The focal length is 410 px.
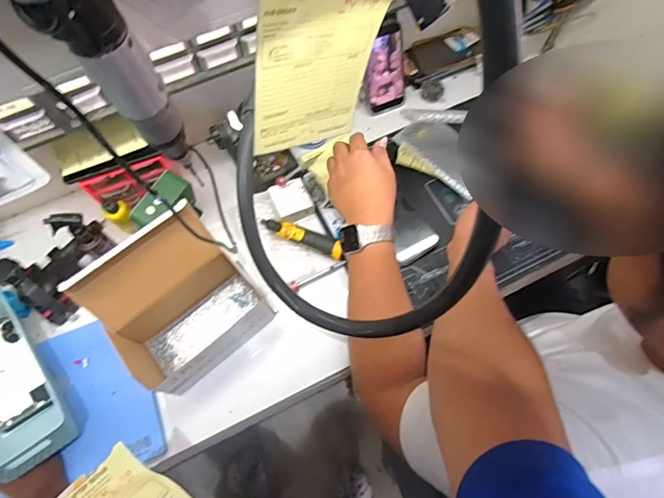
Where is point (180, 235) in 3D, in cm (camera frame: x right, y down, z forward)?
(-19.3, -1.7, 52.5)

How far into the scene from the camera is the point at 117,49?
21.2cm

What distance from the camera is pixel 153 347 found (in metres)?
0.598

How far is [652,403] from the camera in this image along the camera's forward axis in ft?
1.160

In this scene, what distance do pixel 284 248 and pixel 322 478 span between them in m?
0.881

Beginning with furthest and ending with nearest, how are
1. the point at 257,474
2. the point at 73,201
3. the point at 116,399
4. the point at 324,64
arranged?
the point at 257,474
the point at 73,201
the point at 116,399
the point at 324,64

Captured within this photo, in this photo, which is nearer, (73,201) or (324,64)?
(324,64)

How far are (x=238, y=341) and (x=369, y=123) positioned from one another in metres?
0.452

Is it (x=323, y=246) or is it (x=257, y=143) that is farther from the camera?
(x=323, y=246)

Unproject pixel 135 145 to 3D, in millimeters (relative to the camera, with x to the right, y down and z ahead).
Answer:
(-288, -152, 605)

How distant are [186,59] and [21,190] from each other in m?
0.261

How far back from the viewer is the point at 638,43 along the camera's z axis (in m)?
0.670

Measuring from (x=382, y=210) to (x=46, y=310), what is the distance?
20.04 inches

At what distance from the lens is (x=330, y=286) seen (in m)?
0.646

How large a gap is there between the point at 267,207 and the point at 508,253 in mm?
399

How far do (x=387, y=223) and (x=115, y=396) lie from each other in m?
0.452

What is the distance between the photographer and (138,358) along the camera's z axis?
583mm

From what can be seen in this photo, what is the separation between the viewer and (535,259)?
0.642m

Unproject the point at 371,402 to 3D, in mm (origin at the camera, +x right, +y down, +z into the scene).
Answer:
(51, 198, 533)

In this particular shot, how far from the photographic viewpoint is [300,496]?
3.937 ft

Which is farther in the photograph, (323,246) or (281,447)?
(281,447)

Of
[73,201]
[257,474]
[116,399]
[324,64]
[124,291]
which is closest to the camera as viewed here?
[324,64]

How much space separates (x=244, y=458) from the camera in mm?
1208
